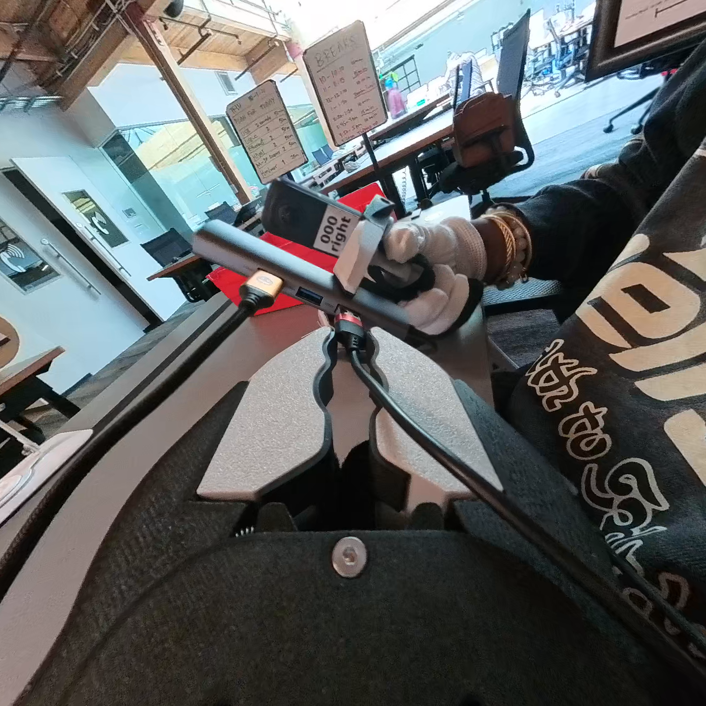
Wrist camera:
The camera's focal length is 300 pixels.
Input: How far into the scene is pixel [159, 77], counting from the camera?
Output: 485 cm
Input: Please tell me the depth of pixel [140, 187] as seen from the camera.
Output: 480 cm
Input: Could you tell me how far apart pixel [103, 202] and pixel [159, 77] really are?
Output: 239 cm
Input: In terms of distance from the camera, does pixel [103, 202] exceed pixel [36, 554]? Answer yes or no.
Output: yes
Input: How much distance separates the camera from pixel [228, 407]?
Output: 8 cm
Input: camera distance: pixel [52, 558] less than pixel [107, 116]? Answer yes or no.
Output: yes
